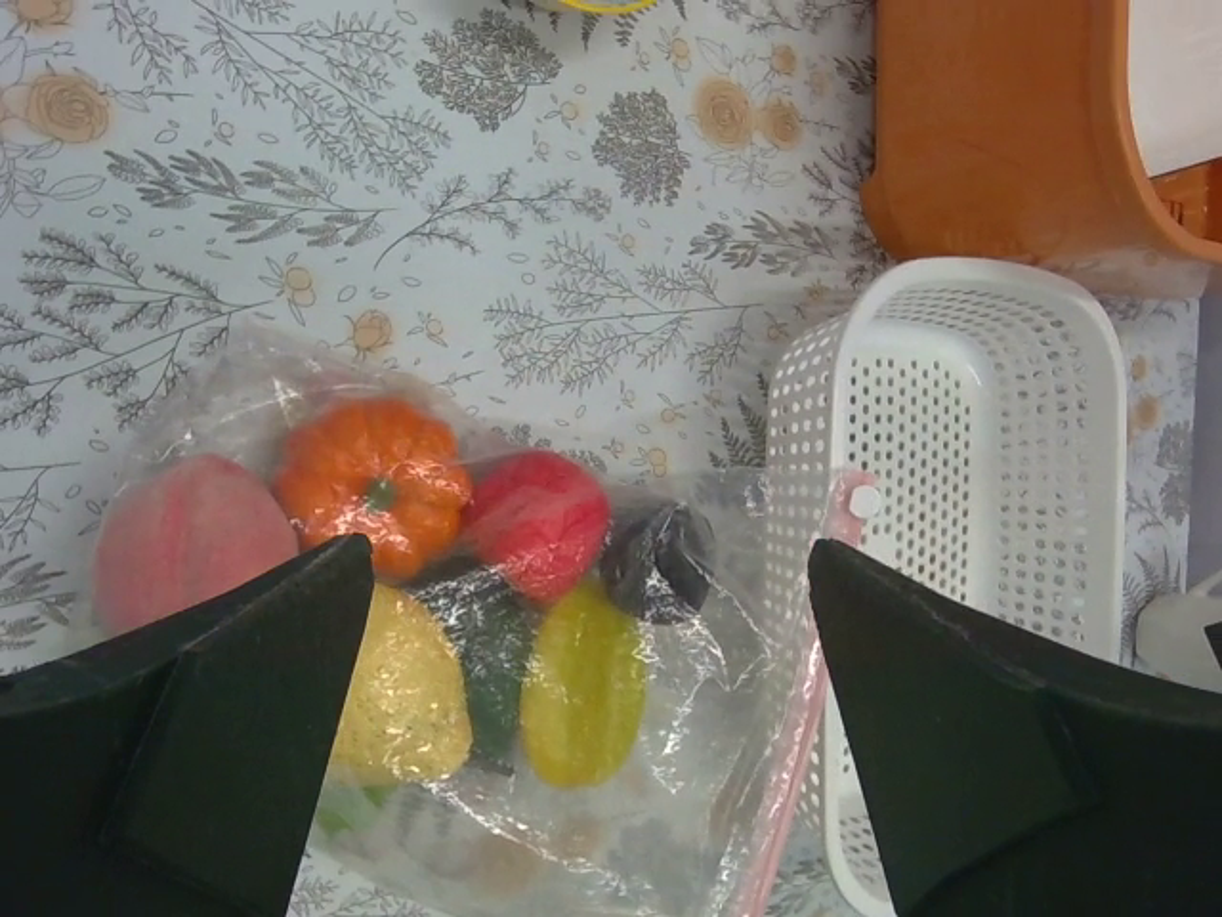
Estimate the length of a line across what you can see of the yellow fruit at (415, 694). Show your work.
Actual size ≈ 5.9 cm
Edge pixels: (392, 783), (435, 619)
Size in the image = √((435 - 392)² + (783 - 619)²) = 170 px
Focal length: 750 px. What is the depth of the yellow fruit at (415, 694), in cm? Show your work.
Depth = focal length · actual size / size in the image = 750 · 5.9 / 170 = 26.0 cm
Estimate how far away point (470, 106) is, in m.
0.362
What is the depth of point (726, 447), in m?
0.436
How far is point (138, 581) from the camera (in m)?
0.255
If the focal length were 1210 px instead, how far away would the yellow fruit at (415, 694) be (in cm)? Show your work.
Depth = focal length · actual size / size in the image = 1210 · 5.9 / 170 = 42.0 cm
